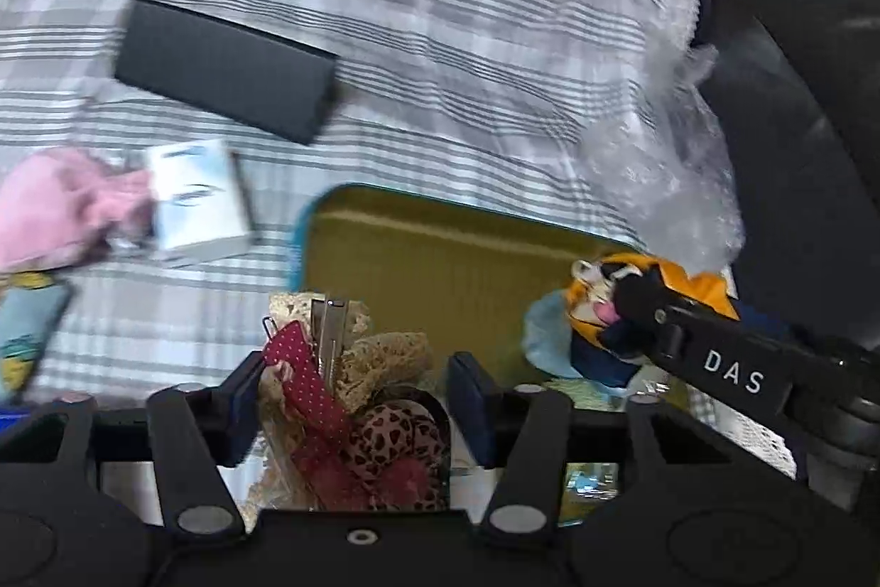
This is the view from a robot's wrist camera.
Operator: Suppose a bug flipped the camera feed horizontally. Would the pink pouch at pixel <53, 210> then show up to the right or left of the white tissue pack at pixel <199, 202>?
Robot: right
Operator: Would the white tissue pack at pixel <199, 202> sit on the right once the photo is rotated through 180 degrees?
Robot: yes
